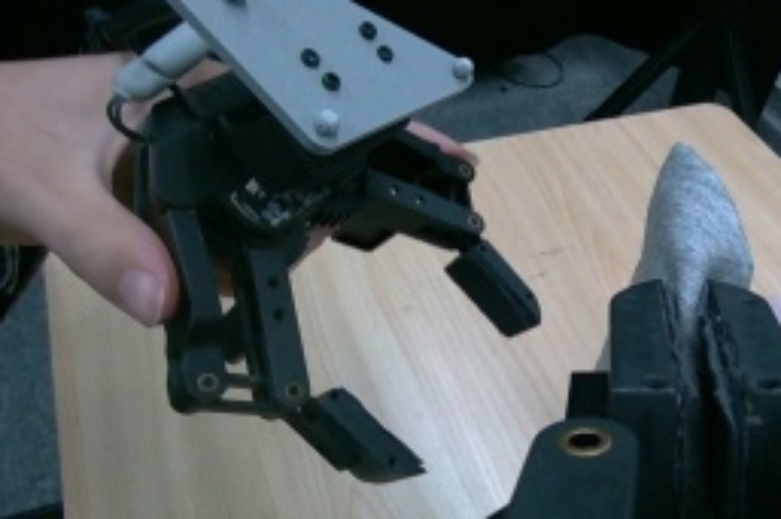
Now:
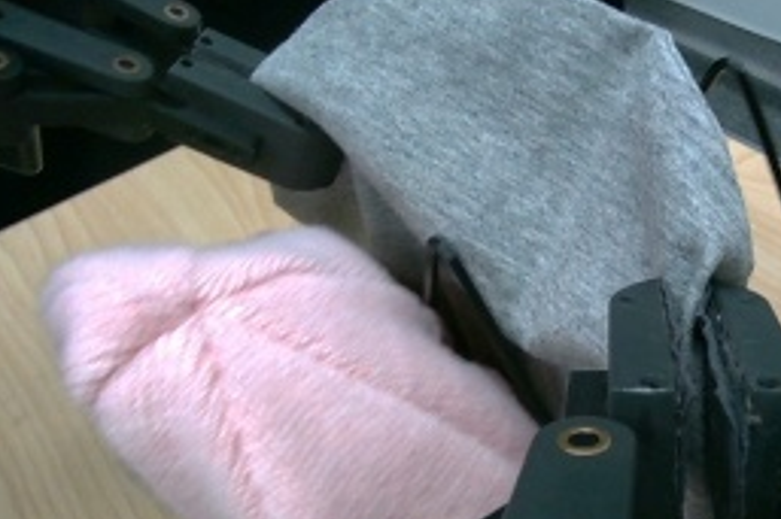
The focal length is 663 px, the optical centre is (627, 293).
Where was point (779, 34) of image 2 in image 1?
out of view
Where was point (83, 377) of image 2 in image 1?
out of view
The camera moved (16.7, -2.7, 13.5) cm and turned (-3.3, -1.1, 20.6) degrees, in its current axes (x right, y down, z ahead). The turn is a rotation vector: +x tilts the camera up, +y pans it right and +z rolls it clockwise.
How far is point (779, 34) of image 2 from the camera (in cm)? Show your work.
In image 1: out of view, so can't triangulate
Depth by eye ≈ 145.5 cm
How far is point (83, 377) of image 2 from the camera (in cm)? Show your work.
In image 1: out of view, so can't triangulate
Depth by eye ≈ 9.6 cm
